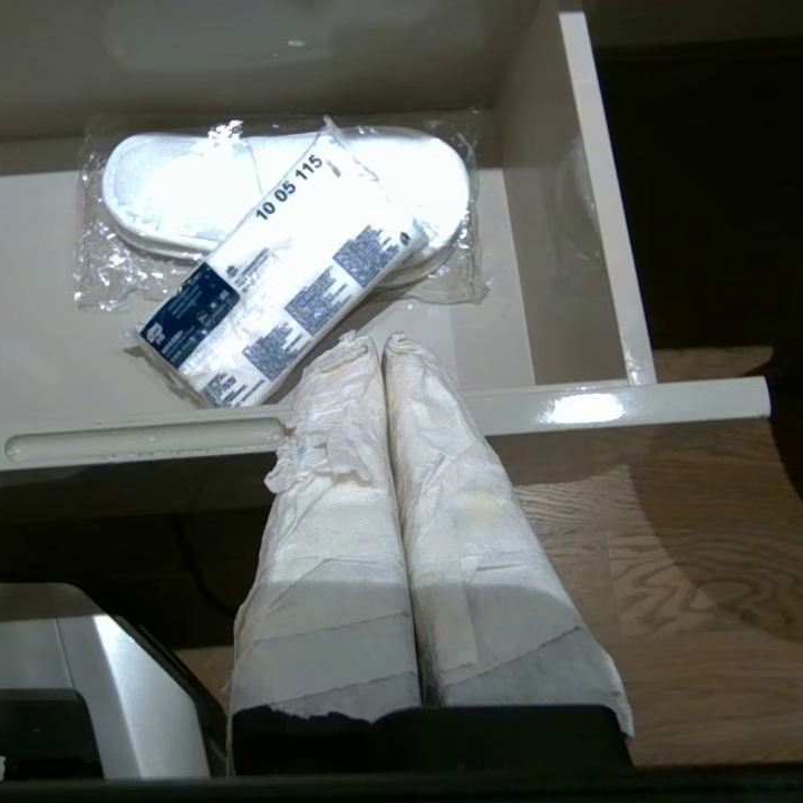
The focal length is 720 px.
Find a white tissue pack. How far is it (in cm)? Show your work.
Pixel: (327, 235)
Endpoints: (190, 387), (377, 182)
Apparent size = √((377 − 190)² + (387 − 182)²) = 277 px
Physical size ≈ 19.0 cm
Depth = focal length × physical size / apparent size = 720 × 19.0 / 277 = 49.4 cm
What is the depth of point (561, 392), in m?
0.325
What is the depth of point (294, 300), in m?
0.489
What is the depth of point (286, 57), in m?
0.503
